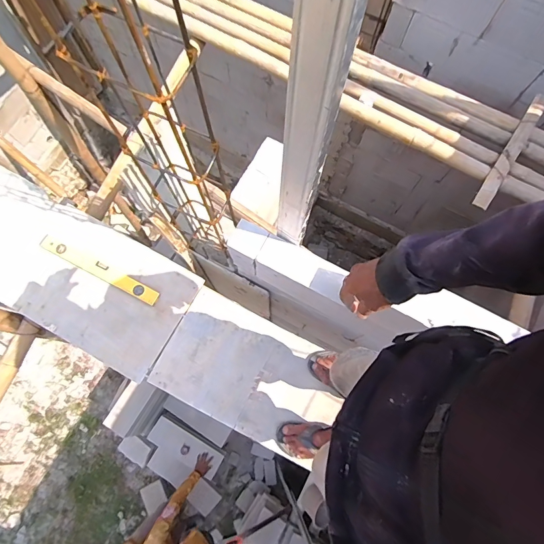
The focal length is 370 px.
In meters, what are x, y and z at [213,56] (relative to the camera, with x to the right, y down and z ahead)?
(-0.301, -1.099, 1.903)

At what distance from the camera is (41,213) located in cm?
139.9

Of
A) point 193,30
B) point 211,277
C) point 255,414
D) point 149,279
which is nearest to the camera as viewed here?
point 255,414

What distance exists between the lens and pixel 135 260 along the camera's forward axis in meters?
1.360

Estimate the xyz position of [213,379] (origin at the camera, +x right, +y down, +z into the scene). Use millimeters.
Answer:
(-197, 361, 1258)

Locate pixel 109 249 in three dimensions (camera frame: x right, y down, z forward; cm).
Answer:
(-59.4, -8.1, 136.0)

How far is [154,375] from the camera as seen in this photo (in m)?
1.255

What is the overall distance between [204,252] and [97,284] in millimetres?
398

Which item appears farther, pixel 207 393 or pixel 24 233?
pixel 24 233

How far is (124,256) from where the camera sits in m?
1.360

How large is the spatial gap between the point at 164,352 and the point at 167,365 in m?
0.046

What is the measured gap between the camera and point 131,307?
4.394 feet

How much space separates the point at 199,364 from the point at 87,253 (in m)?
0.574

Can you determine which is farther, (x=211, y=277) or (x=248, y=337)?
(x=211, y=277)

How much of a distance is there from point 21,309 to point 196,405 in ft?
2.309

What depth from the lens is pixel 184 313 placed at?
131.3cm

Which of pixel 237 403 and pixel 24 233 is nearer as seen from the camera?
pixel 237 403

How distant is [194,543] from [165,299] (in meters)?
1.860

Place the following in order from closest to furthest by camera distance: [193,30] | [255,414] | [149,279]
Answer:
[255,414], [149,279], [193,30]

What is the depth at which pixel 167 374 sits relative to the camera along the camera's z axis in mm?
1258

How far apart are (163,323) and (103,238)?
39.6 cm

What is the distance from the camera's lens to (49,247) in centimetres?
134.2

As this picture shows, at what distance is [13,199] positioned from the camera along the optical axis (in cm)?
141.9
